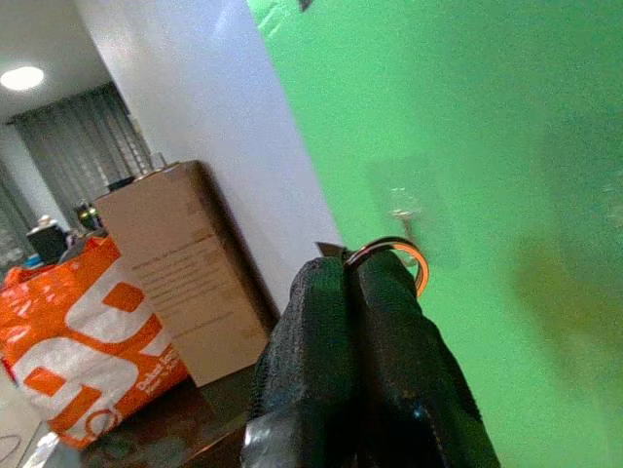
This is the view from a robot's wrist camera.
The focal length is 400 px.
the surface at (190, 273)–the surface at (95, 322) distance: 0.198 m
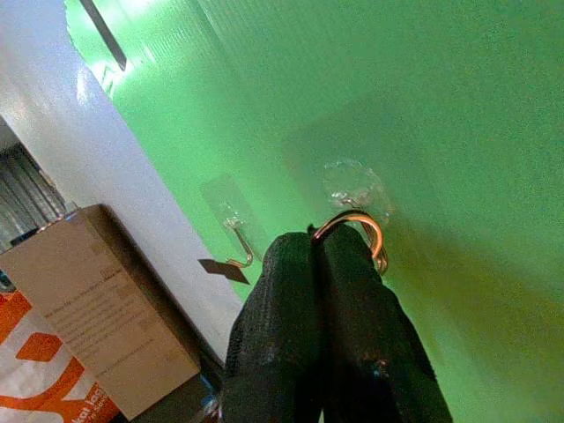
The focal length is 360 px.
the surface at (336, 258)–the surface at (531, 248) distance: 0.039 m
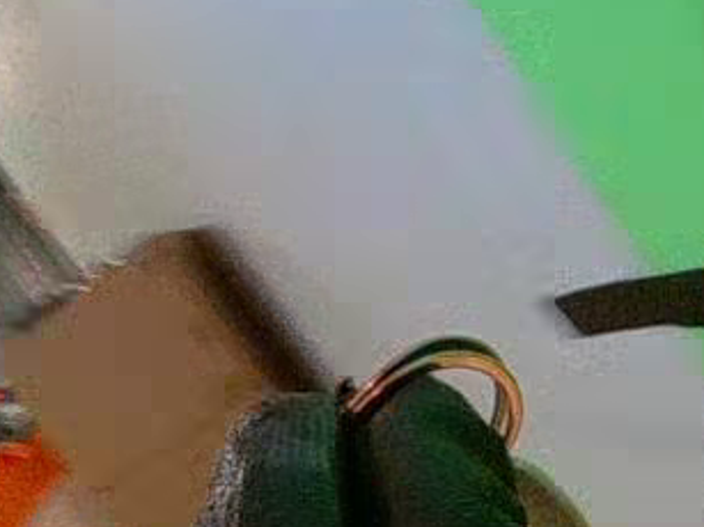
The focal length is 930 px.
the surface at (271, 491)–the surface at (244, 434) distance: 0.014 m
